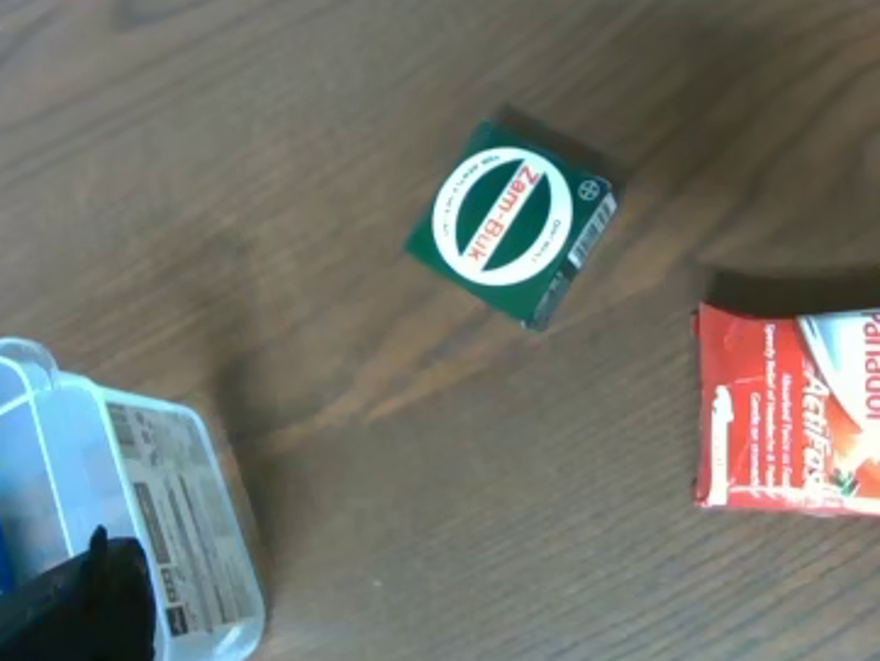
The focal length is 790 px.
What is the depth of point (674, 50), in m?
0.333
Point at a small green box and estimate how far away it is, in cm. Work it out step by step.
Position in the image: (508, 232)
Opposite edges: (447, 179), (584, 264)
Size in the image = √((584 - 447)² + (264 - 179)²) = 161 px
Actual size ≈ 6.4 cm
Distance = focal length · actual size / size in the image = 790 · 6.4 / 161 = 31.4 cm
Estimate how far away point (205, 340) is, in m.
0.357
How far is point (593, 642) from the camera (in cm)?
29.0
